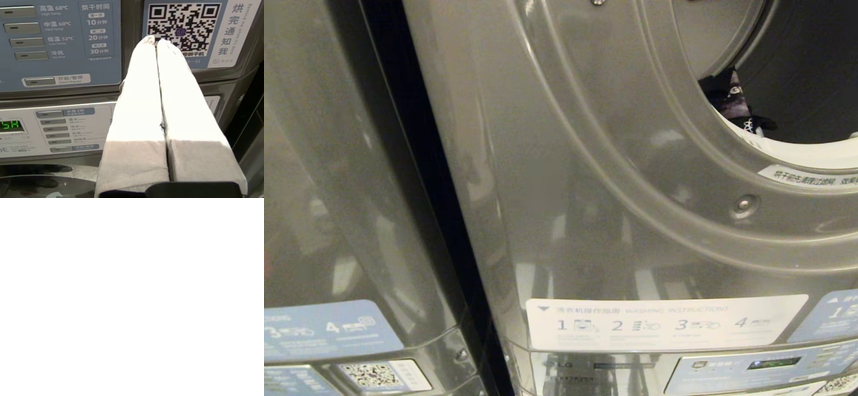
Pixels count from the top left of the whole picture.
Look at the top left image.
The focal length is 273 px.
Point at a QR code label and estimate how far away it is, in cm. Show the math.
Location: (182, 23)
Opposite edges: (142, 33), (247, 32)
Apparent size = sqrt((247 - 142)^2 + (33 - 32)^2) = 105 px
Actual size ≈ 9.7 cm
Distance = focal length * actual size / apparent size = 273 * 9.7 / 105 = 25.2 cm
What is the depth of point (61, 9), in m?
0.205
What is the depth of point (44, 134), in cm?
32.2
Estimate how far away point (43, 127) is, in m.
0.312
